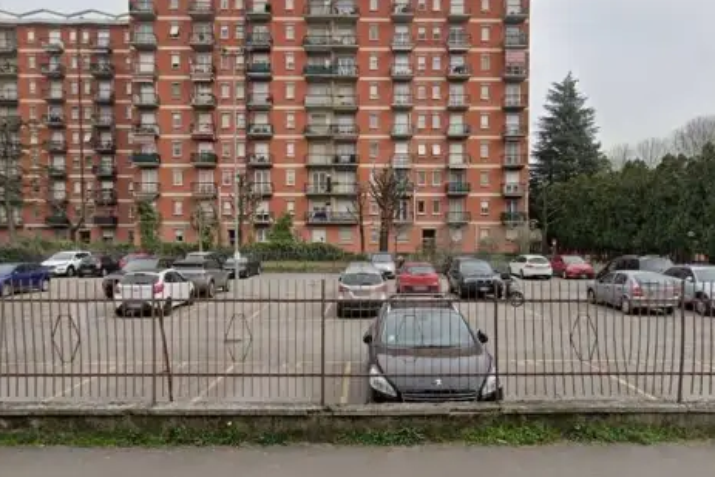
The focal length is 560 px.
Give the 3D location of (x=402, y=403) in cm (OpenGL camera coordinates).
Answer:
(50, -184, -623)

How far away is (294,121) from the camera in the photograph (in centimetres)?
5752

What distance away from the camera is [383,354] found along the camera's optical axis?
7.11 metres

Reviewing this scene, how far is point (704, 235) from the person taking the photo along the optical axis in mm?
30904

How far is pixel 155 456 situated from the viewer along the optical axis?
17.9 feet

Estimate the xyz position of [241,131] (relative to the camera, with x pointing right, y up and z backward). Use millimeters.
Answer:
(-11760, 10798, -57330)

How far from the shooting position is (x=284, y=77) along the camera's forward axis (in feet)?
189

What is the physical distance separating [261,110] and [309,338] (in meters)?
47.9

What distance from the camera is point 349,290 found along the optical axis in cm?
1800

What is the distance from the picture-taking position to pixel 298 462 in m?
5.35

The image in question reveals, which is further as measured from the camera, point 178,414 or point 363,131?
point 363,131

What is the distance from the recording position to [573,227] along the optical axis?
5417 cm

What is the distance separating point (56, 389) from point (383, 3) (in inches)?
2210

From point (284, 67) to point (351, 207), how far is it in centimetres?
1570

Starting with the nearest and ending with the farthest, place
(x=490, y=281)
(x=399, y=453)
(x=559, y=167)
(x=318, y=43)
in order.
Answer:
1. (x=399, y=453)
2. (x=490, y=281)
3. (x=318, y=43)
4. (x=559, y=167)

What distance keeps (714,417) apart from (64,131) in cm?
7021

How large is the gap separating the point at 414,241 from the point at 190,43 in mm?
29886

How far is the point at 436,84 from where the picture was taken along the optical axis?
57.7 meters

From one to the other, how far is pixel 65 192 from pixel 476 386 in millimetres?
67274

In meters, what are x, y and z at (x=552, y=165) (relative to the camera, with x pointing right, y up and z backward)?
(23.48, 8.74, -68.57)

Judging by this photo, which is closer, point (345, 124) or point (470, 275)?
point (470, 275)

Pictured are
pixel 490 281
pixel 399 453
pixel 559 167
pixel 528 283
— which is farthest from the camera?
pixel 559 167
